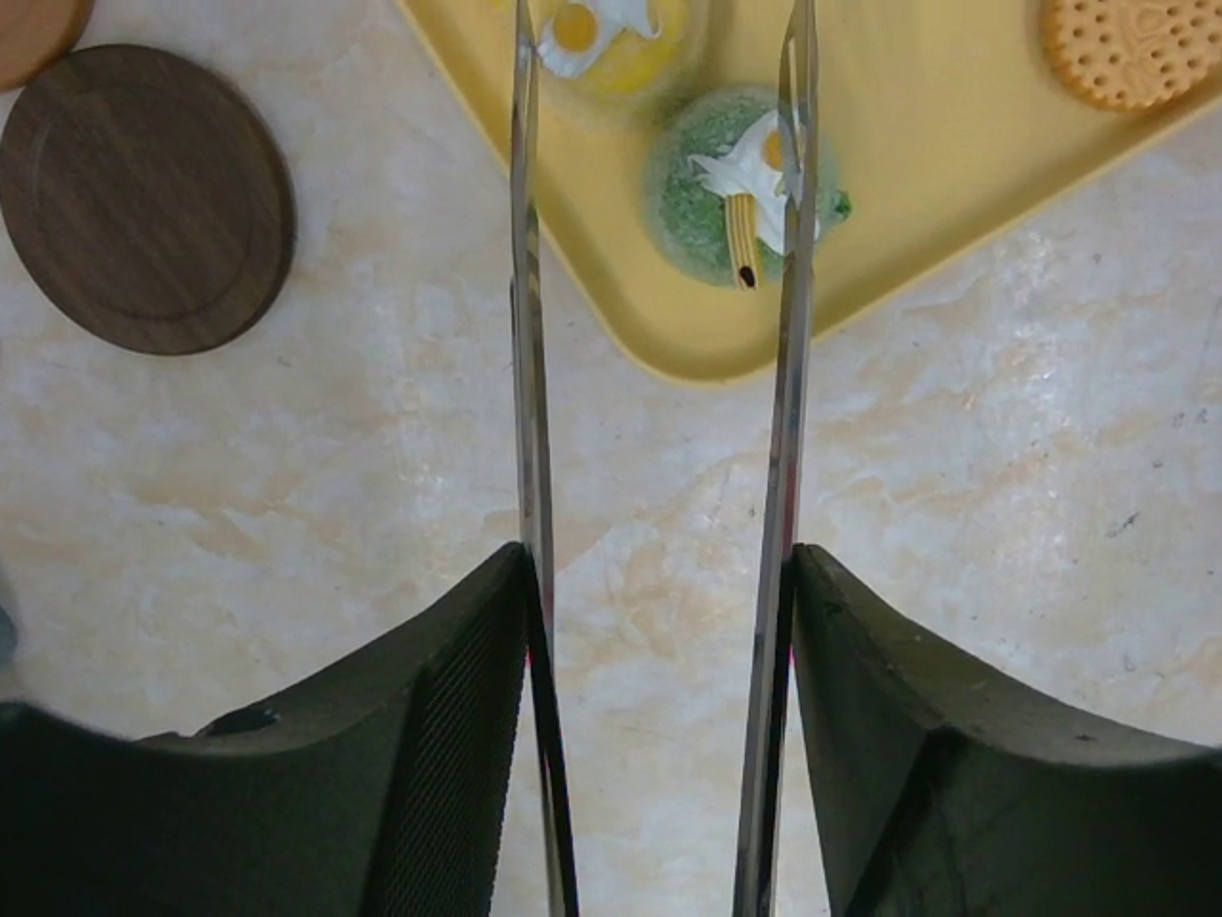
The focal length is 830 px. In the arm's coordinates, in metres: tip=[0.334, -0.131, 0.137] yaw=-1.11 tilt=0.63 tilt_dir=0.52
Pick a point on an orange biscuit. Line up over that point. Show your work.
Orange biscuit: at (1133, 48)
Spot straight below the gripper: (677, 431)
Gap right in the image ≈ 0.120 m
Gap up in the image ≈ 0.108 m
Image right, in the arm's axes = (cos(yaw), sin(yaw)) = (cos(-1.11), sin(-1.11)) = (0.445, -0.896)
Image up, in the arm's axes = (-sin(yaw), cos(yaw)) = (0.896, 0.445)
Move = gap right × image right + gap up × image up = 0.120 × (0.445, -0.896) + 0.108 × (0.896, 0.445) = (0.150, -0.059) m
New position = tip + move = (0.334, -0.131) + (0.150, -0.059) = (0.484, -0.190) m
Distance to move = √(0.150² + (-0.059)²) = 0.161 m
Already lined up (within 0.02 m)? 0.161 ≥ 0.02, so no
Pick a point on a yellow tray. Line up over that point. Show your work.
Yellow tray: at (959, 132)
Spot straight below the gripper: (677, 431)
Gap right in the image ≈ 0.079 m
Gap up in the image ≈ 0.089 m
Image right, in the arm's axes = (cos(yaw), sin(yaw)) = (cos(-1.11), sin(-1.11)) = (0.445, -0.896)
Image up, in the arm's axes = (-sin(yaw), cos(yaw)) = (0.896, 0.445)
Move = gap right × image right + gap up × image up = 0.079 × (0.445, -0.896) + 0.089 × (0.896, 0.445) = (0.115, -0.031) m
New position = tip + move = (0.334, -0.131) + (0.115, -0.031) = (0.449, -0.162) m
Distance to move = √(0.115² + (-0.031)²) = 0.119 m
Already lined up (within 0.02 m)? 0.119 ≥ 0.02, so no
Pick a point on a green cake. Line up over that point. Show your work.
Green cake: at (716, 132)
Spot straight below the gripper: (677, 431)
Gap right in the image ≈ 0.010 m
Gap up in the image ≈ 0.085 m
Image right, in the arm's axes = (cos(yaw), sin(yaw)) = (cos(-1.11), sin(-1.11)) = (0.445, -0.896)
Image up, in the arm's axes = (-sin(yaw), cos(yaw)) = (0.896, 0.445)
Move = gap right × image right + gap up × image up = 0.010 × (0.445, -0.896) + 0.085 × (0.896, 0.445) = (0.081, 0.029) m
New position = tip + move = (0.334, -0.131) + (0.081, 0.029) = (0.415, -0.102) m
Distance to move = √(0.081² + 0.029²) = 0.086 m
Already lined up (within 0.02 m)? 0.086 ≥ 0.02, so no
